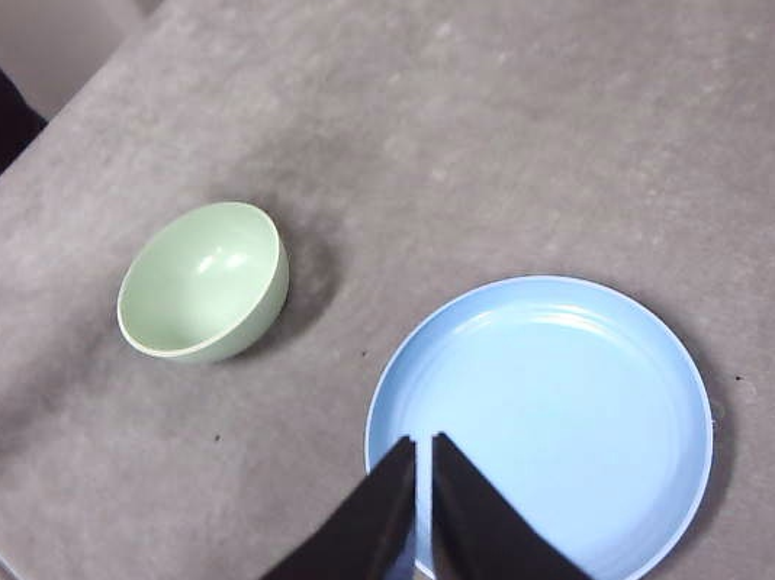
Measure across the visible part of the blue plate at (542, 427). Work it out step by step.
Real span ~ 19.8 cm
Edges: (364, 442), (712, 428)
Apparent span = sqrt((712 - 364)**2 + (442 - 428)**2) = 348 px
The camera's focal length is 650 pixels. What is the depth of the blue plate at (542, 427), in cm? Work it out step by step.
Depth = focal length * real span / apparent span = 650 * 19.8 / 348 = 37.0 cm
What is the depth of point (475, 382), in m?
0.424
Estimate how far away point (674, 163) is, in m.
0.471
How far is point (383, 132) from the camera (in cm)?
58.5
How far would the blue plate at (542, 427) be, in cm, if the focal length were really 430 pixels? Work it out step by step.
Depth = focal length * real span / apparent span = 430 * 19.8 / 348 = 24.5 cm
